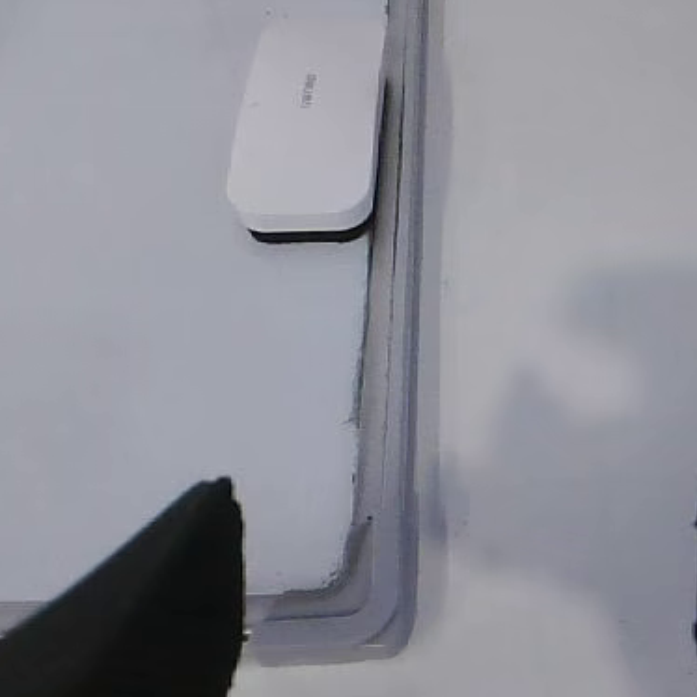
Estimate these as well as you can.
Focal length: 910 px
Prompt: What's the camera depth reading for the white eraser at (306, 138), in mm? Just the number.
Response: 398

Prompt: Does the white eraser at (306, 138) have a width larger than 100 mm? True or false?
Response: false

